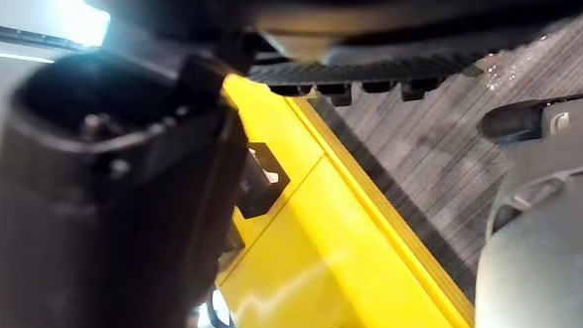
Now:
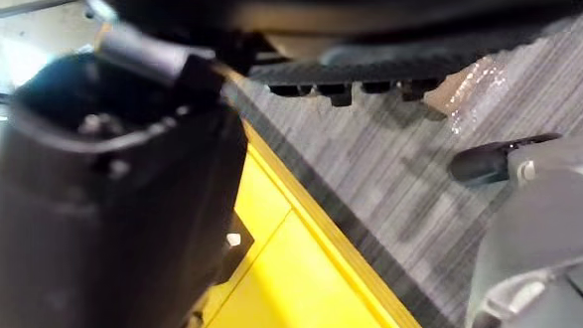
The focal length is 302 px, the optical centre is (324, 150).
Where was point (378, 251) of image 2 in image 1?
[403, 199]
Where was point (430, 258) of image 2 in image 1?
[452, 208]
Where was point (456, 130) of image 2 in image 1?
[491, 87]
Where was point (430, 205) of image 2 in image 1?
[457, 159]
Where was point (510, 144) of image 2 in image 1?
[547, 102]
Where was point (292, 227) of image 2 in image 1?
[324, 170]
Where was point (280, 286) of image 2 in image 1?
[312, 222]
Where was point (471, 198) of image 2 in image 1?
[499, 154]
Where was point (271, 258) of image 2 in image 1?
[305, 197]
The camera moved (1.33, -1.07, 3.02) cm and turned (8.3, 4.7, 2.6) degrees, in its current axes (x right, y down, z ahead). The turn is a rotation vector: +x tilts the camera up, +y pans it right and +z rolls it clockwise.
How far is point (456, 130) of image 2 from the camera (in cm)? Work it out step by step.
Match in image 1: (491, 87)
Lens distortion: small
With the camera's turn undone = (491, 87) rotated by (-8.3, -4.7, -2.6) degrees = (455, 127)
Shift in y = 127 - 130 = -3 px, too small to triangulate
Depth by eye ≈ 57.8 cm
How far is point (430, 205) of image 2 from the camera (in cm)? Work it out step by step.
Match in image 1: (457, 159)
Lens distortion: small
With the camera's turn undone = (457, 159) rotated by (-8.3, -4.7, -2.6) degrees = (431, 197)
Shift in y = 197 - 205 = -8 px, too small to triangulate
Depth by eye ≈ 59.8 cm
